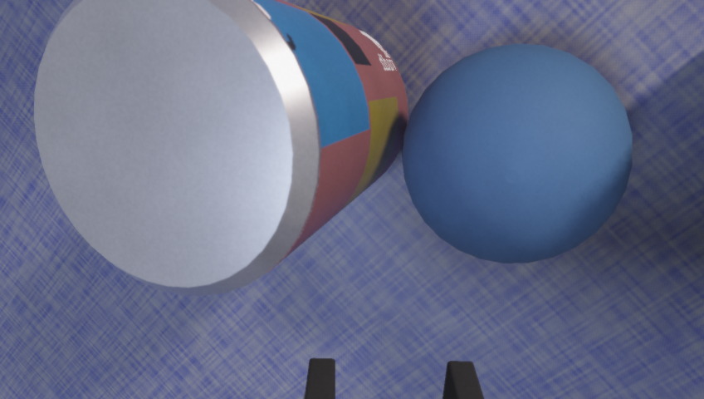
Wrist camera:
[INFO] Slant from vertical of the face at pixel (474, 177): 76°
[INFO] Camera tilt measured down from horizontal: 68°
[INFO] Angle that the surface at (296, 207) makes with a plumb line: 45°
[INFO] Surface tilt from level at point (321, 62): 90°
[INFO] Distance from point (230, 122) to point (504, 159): 6.9cm
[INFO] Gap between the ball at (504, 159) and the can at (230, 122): 0.5cm
